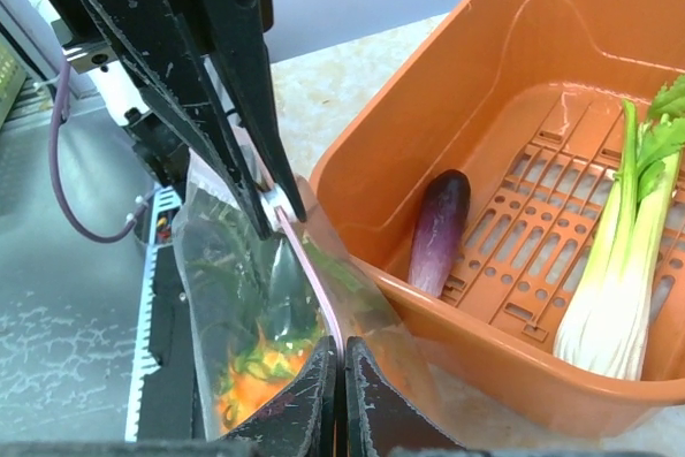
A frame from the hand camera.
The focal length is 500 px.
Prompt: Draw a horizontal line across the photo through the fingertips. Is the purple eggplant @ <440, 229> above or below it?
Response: above

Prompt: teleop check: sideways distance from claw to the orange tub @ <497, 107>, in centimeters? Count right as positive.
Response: 15.3

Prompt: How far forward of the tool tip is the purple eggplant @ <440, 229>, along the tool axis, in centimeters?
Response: 22.8

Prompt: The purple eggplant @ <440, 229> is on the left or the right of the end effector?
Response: right

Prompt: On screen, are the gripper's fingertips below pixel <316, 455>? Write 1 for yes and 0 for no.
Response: 0

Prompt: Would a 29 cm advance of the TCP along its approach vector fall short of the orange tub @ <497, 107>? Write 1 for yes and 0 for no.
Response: 1

